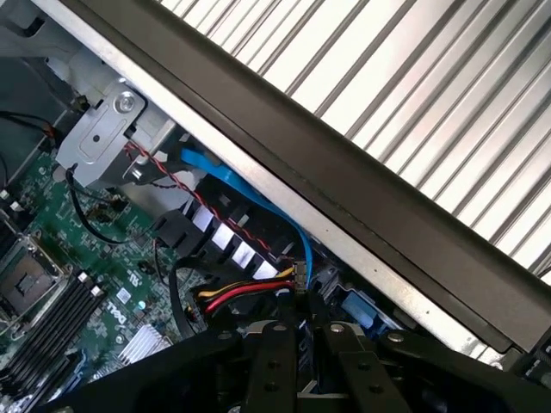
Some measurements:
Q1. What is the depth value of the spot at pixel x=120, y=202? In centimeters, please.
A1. 34.7cm

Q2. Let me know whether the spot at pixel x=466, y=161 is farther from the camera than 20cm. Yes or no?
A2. yes

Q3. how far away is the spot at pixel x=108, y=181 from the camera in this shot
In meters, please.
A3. 0.279m

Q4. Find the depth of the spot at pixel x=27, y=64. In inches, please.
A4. 10.7in

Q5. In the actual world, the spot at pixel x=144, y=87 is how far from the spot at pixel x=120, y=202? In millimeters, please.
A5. 190mm

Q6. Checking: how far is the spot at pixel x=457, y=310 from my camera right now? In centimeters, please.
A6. 14.5cm

